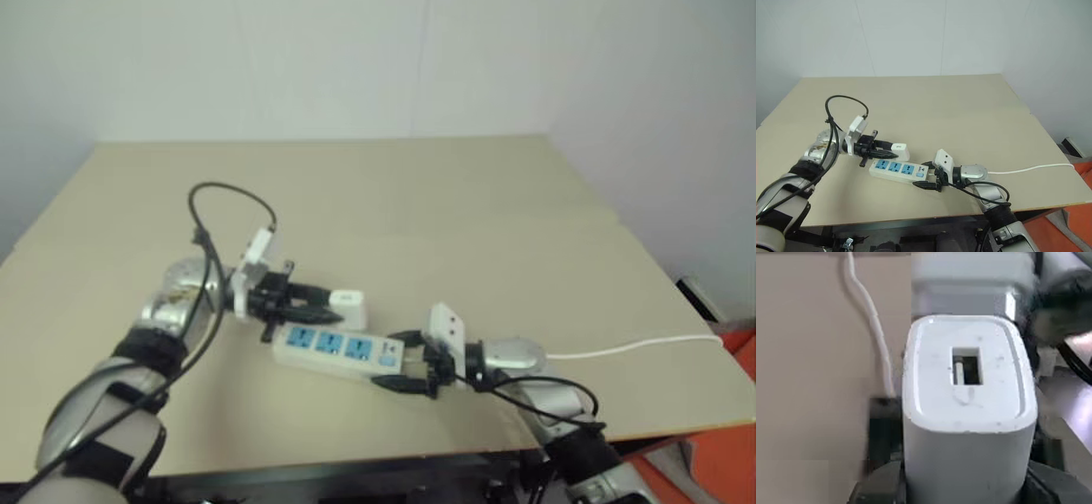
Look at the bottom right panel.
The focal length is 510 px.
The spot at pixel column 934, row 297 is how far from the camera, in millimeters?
177 mm.

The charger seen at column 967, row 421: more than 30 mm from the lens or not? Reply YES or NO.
YES.

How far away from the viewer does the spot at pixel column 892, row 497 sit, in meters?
0.082 m.

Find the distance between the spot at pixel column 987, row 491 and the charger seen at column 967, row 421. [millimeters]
15 mm.

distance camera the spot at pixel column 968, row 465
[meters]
0.086 m.

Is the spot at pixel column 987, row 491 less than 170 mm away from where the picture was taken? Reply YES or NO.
YES.

